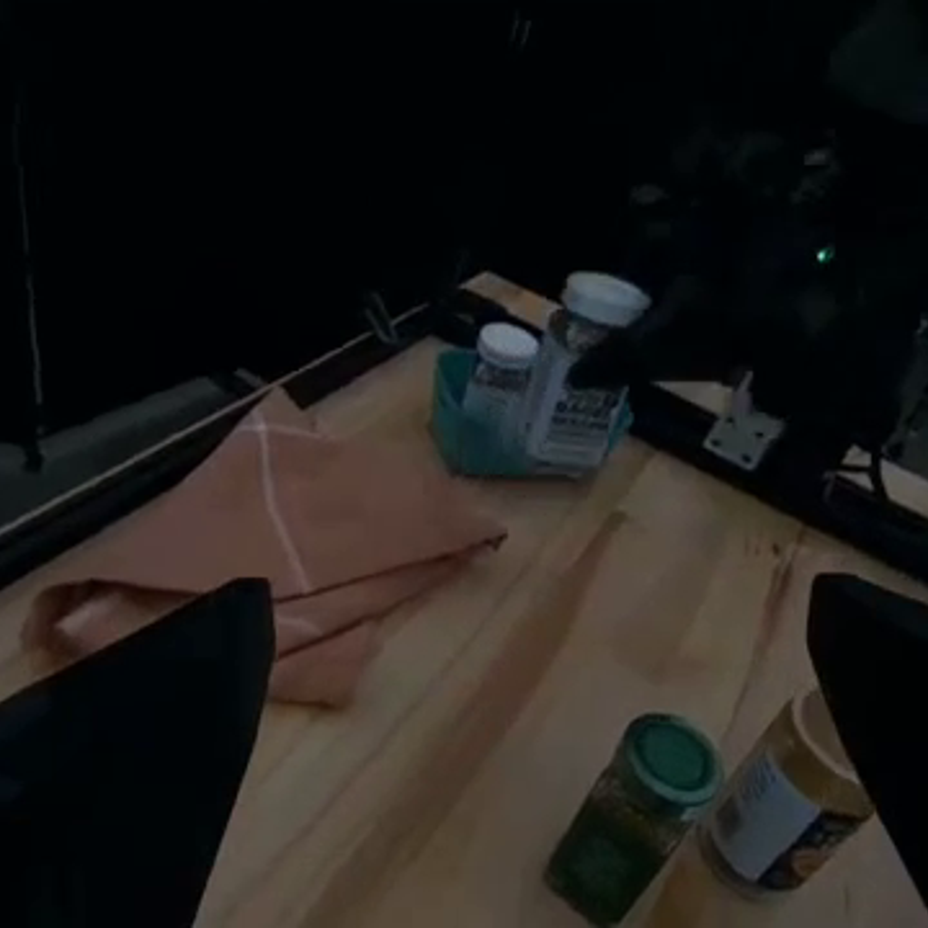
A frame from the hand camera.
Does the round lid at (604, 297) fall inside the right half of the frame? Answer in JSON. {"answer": "yes"}
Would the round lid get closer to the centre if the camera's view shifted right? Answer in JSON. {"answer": "yes"}
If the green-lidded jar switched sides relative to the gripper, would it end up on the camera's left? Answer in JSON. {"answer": "yes"}
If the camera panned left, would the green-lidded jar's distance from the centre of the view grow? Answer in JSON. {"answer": "yes"}
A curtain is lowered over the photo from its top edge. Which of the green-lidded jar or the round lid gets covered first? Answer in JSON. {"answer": "the round lid"}
